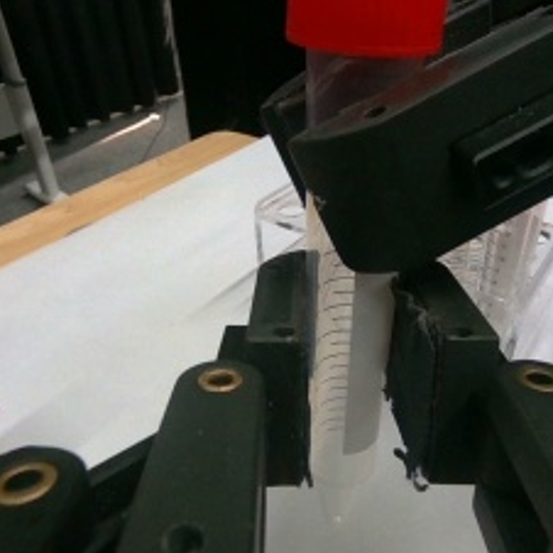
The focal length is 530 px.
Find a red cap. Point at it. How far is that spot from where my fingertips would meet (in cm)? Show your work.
Where the fingertips would meet: pixel (343, 315), depth ~ 11.4 cm
Red cap: pixel (360, 20), depth ~ 6.7 cm
Ahead = object depth - fingertip depth = 6.7 - 11.4 = -4.7 cm
Right of the fingertips ~ -0.2 cm
Down from the fingertips ~ -4.0 cm
Straight-line distance = sqrt(ahead**2 + right**2 + down**2) = sqrt((-4.7)**2 + (-0.2)**2 + (-4.0)**2) = 6.2 cm
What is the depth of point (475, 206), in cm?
7.4
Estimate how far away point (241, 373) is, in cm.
7.2
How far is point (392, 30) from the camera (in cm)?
6.6
